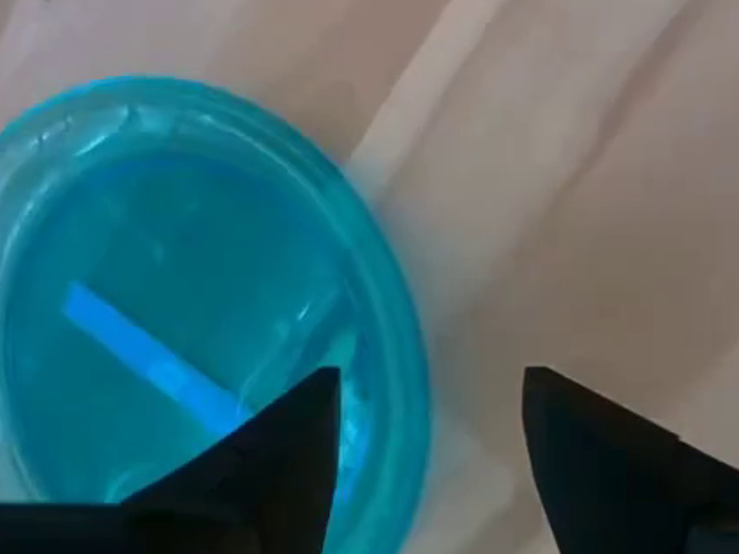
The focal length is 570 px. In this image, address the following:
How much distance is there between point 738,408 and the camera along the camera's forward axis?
0.13 meters

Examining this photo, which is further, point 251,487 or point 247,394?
point 247,394

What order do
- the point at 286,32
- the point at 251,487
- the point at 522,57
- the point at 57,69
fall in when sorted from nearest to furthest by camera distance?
the point at 251,487, the point at 522,57, the point at 286,32, the point at 57,69

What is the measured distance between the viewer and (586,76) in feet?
0.47

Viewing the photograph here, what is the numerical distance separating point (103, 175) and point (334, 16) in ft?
0.30

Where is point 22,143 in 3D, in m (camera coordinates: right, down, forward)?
(-0.119, -0.045, 0.196)

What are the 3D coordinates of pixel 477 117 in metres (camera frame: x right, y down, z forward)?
(0.028, -0.042, 0.151)

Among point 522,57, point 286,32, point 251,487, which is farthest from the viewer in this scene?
point 286,32

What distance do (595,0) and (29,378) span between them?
217mm

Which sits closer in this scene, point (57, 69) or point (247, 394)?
point (247, 394)

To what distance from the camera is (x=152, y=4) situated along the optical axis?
0.18m

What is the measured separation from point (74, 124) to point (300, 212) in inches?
3.38

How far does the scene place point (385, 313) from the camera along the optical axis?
0.522ft

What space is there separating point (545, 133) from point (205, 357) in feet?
0.39

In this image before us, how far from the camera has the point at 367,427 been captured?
163mm

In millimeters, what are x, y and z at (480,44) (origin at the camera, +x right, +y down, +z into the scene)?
(29, -61, 150)

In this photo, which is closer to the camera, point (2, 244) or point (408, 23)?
point (408, 23)

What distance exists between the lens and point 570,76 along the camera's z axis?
143 millimetres

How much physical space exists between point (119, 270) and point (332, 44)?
0.328ft

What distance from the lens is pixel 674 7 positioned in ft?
0.44

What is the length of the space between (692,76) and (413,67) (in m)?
0.07

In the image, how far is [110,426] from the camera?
7.63 inches

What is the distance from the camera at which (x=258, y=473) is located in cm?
6.4
